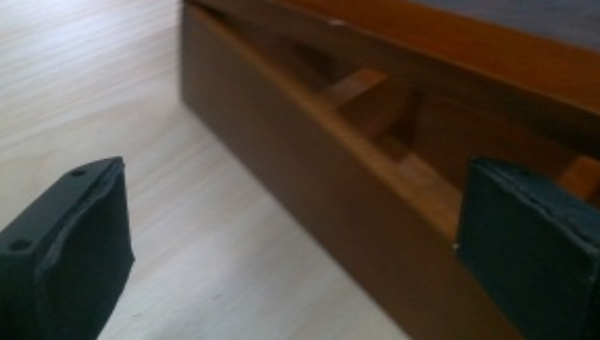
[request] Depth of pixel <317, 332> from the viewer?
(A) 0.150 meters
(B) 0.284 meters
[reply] A
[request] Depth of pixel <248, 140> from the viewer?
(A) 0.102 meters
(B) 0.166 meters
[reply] B
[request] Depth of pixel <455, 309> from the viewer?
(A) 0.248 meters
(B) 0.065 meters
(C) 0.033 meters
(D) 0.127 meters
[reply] D
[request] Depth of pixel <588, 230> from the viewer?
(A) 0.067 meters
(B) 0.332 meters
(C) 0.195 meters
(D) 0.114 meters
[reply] A
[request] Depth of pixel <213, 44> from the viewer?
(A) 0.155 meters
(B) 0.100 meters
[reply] A
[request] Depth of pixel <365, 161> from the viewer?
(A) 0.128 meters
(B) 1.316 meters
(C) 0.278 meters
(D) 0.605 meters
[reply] A
